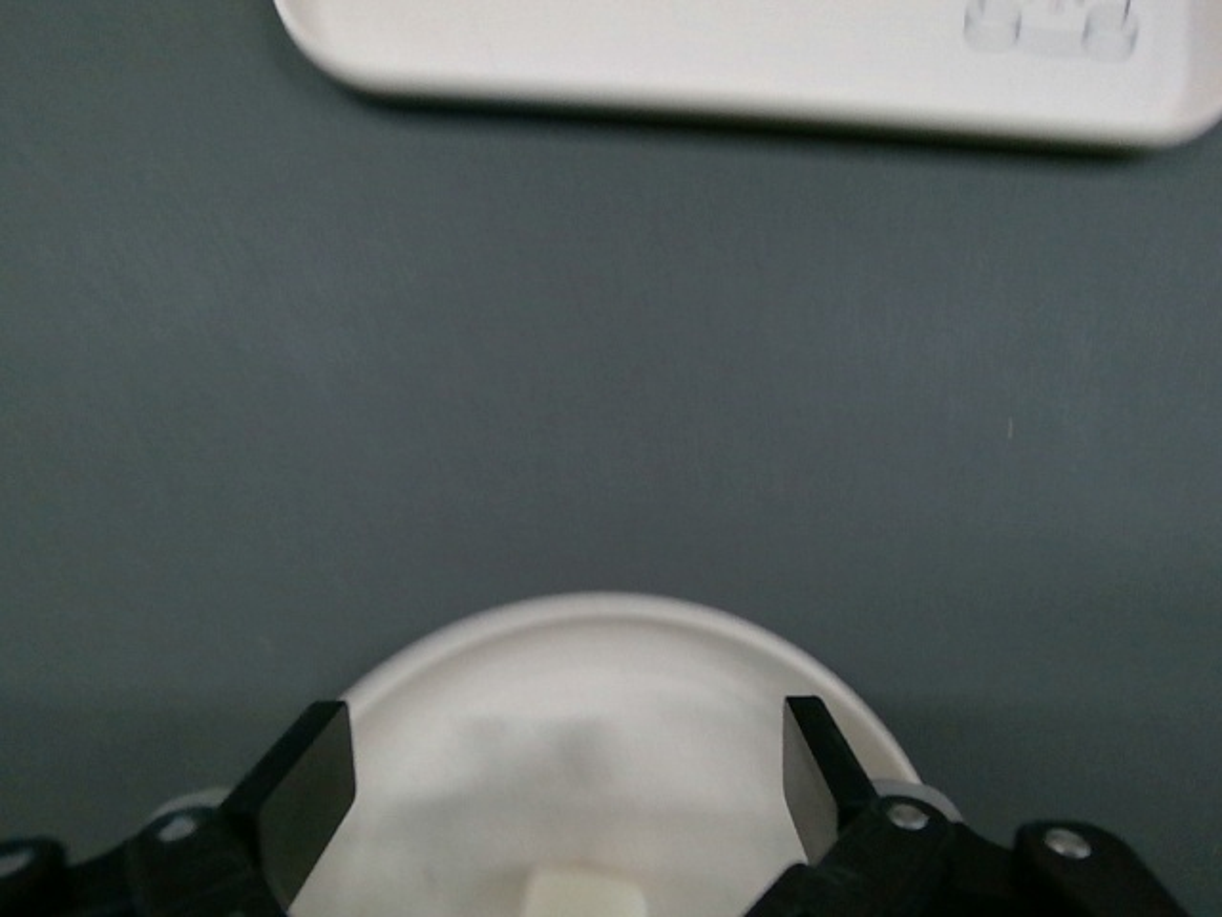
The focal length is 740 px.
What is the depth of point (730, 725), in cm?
22.1
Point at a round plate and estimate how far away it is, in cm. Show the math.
Location: (583, 730)
Edges: (605, 595), (605, 870)
Size in pixels = 870 − 595 = 275 px
Actual size ≈ 8.1 cm
Distance from the camera = focal length × actual size ÷ size in pixels = 740 × 8.1 ÷ 275 = 21.8 cm
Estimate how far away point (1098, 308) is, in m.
0.242
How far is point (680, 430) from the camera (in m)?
0.231
